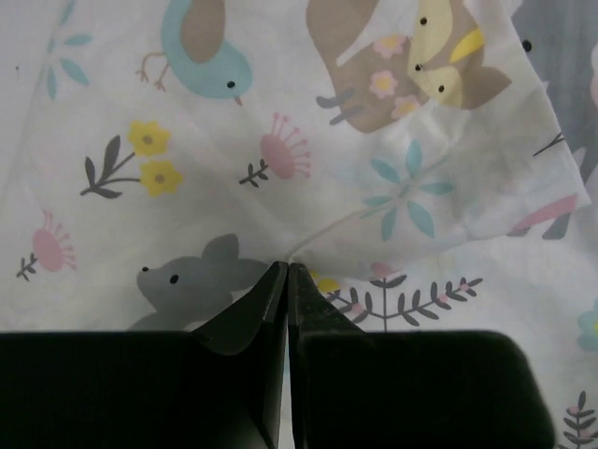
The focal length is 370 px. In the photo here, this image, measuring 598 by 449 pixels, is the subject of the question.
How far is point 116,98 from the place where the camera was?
0.14m

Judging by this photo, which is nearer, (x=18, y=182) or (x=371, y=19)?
(x=371, y=19)

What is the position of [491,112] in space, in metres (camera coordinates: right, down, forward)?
(0.064, -0.040, 0.123)

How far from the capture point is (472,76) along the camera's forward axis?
0.12 m

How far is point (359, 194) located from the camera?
13.5 cm

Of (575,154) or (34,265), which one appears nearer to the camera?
(575,154)

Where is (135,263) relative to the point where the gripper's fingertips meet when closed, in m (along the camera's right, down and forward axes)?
(-0.063, -0.002, 0.001)

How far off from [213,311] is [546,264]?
131mm

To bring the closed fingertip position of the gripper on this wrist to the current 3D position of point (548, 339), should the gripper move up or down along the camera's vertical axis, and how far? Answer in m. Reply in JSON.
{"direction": "down", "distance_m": 0.027}

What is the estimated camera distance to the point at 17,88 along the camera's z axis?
0.466ft

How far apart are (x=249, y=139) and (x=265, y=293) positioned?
2.31 inches

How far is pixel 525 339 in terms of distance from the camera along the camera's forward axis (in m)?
0.14

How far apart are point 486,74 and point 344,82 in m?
0.05

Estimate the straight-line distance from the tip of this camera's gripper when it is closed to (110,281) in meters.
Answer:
0.07

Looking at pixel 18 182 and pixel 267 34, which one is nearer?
pixel 267 34

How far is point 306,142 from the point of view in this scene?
0.431 feet

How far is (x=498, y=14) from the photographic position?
11.5cm

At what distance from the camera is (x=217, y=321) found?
0.09m

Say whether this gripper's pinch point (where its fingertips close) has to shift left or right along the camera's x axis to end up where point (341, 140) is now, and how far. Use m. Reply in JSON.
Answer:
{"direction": "right", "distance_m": 0.020}

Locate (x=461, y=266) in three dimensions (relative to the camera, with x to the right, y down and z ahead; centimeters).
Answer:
(6.2, 1.4, 14.1)

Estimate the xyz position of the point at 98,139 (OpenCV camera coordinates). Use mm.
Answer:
(-78, -35, 139)

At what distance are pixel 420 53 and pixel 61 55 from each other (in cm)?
13.1

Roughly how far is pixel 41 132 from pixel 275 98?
0.307ft

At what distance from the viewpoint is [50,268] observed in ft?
0.51

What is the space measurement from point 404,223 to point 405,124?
35 millimetres
